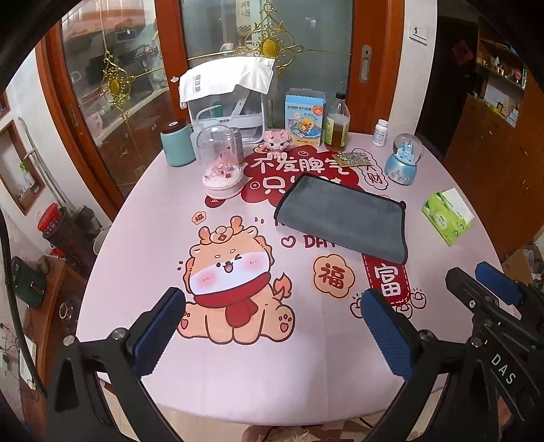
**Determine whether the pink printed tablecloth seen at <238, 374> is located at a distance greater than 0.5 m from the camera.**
no

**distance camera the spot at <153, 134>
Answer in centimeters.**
83.6

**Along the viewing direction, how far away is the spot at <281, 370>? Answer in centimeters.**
27.4

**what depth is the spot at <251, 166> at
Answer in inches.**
23.4

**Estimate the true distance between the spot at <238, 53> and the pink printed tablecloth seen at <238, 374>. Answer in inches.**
35.2

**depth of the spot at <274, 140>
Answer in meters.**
0.571

